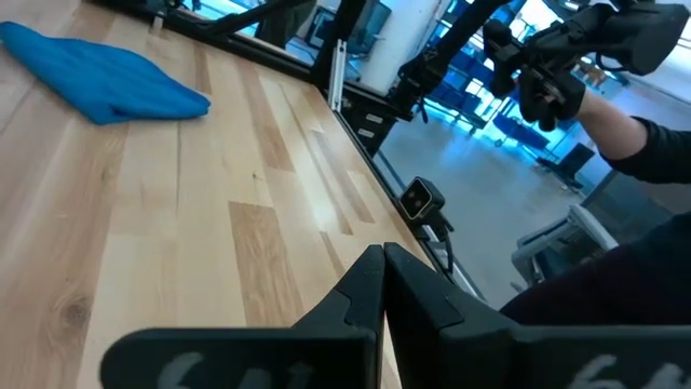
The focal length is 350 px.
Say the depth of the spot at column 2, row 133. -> 26.2 centimeters
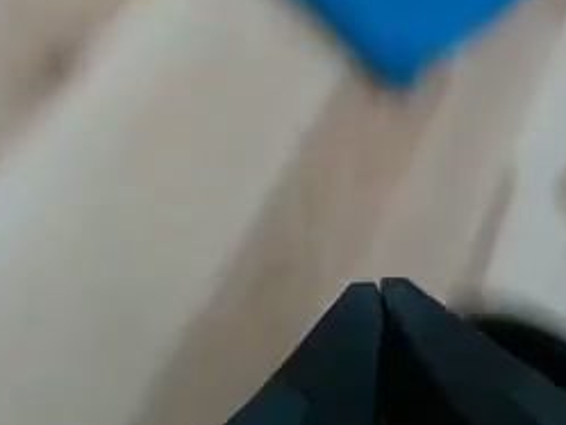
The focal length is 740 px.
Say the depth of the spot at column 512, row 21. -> 38.3 centimeters
